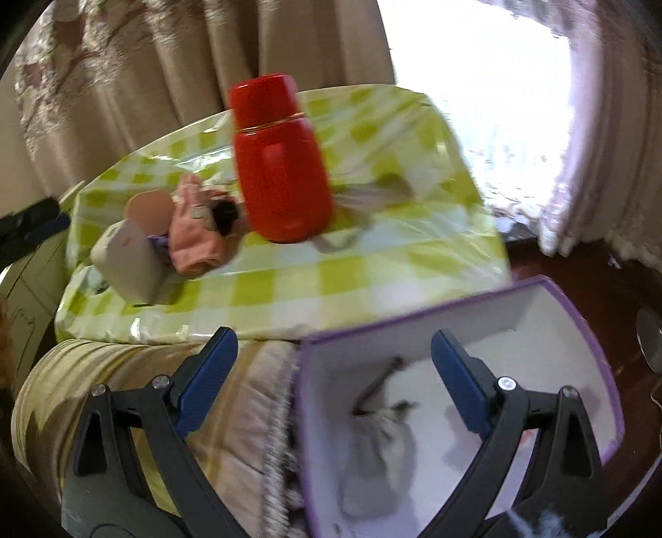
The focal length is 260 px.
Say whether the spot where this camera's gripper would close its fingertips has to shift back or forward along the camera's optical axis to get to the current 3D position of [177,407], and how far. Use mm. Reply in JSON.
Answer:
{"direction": "back", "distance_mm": 70}

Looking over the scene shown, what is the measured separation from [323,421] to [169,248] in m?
0.32

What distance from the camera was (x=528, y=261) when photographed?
101.2 cm

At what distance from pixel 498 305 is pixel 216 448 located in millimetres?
307

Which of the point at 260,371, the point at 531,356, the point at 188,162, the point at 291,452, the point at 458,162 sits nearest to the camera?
the point at 291,452

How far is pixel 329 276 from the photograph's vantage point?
0.30 metres

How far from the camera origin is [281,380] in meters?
0.21

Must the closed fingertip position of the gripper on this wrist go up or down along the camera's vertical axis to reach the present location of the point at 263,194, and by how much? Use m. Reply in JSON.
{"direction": "up", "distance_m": 0.117}

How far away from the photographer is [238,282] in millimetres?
318

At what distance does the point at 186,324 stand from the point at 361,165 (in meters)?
0.41

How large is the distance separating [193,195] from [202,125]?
0.43 m

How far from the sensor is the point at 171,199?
1.173 feet

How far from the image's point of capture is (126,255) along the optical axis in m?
0.27

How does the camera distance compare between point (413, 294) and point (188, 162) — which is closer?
point (413, 294)

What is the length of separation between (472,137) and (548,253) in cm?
65.6

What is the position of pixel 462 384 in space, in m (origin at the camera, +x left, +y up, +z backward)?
(-0.047, -0.047, -0.078)

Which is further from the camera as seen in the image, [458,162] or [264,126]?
[458,162]

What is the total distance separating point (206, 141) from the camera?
62.6 centimetres

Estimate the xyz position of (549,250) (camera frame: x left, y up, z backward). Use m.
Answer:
(-0.996, 0.031, -0.870)

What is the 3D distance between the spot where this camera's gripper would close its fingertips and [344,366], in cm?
17.1

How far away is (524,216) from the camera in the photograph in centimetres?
100.7

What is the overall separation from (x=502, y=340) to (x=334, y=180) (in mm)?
406

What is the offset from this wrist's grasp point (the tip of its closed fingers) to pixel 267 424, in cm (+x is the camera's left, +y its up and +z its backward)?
(5.1, -8.9, -2.8)

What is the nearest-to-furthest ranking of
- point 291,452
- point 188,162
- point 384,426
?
point 291,452 < point 384,426 < point 188,162

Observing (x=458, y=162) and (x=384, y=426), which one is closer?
(x=384, y=426)

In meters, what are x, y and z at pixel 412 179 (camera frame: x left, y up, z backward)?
(-0.132, 0.131, -0.403)

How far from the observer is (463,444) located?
18.7 centimetres
